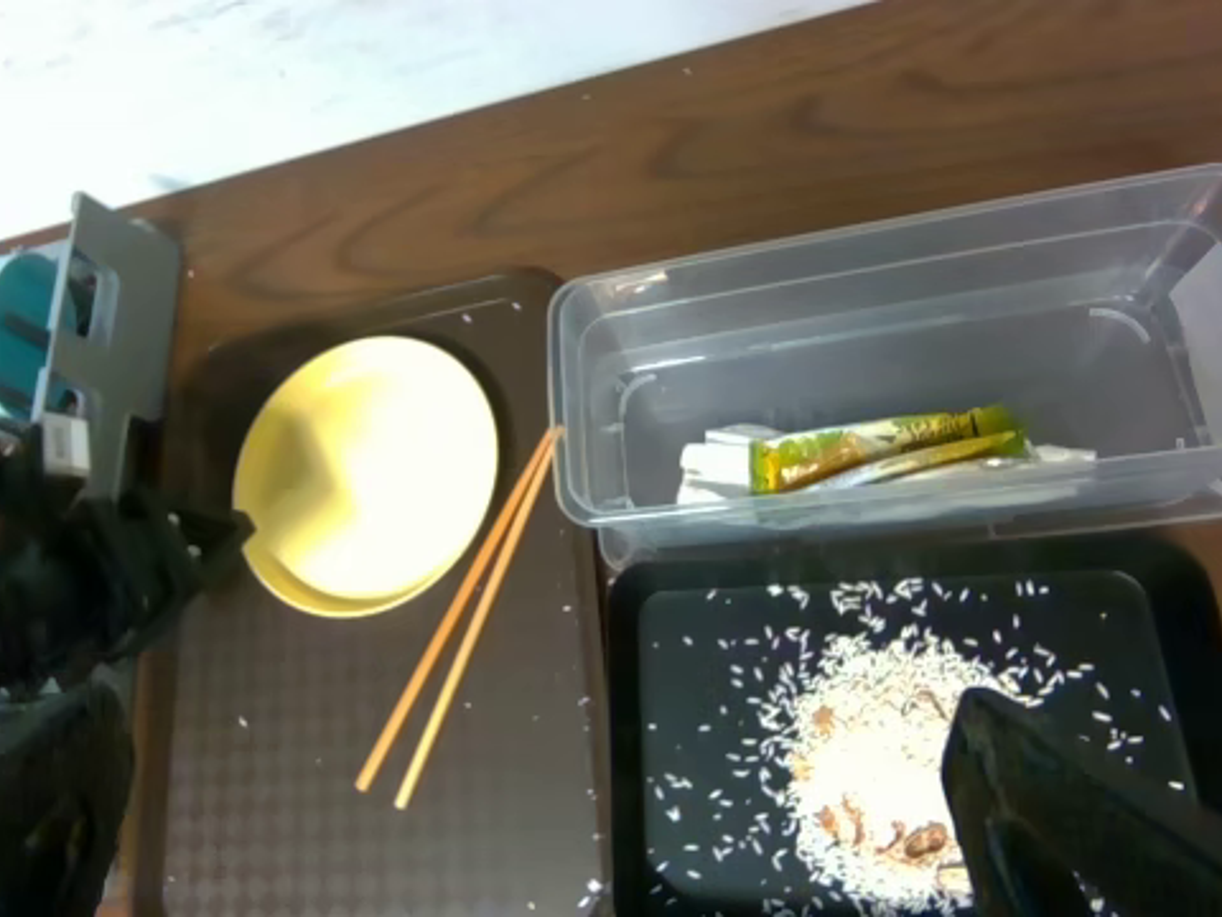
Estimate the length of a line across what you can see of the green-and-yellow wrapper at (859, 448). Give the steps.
Real span: about 12.8 cm
Edges: (753, 469), (1013, 418)
Span in pixels = sqrt((1013 - 753)^2 + (469 - 418)^2) = 265 px
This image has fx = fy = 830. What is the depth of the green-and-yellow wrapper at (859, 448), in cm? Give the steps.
Depth = focal length * real span / span in pixels = 830 * 12.8 / 265 = 40.1 cm
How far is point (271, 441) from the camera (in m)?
0.574
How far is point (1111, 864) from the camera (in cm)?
7.0
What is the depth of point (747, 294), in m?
0.445
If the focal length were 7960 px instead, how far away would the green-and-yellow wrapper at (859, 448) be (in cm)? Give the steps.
Depth = focal length * real span / span in pixels = 7960 * 12.8 / 265 = 384.5 cm
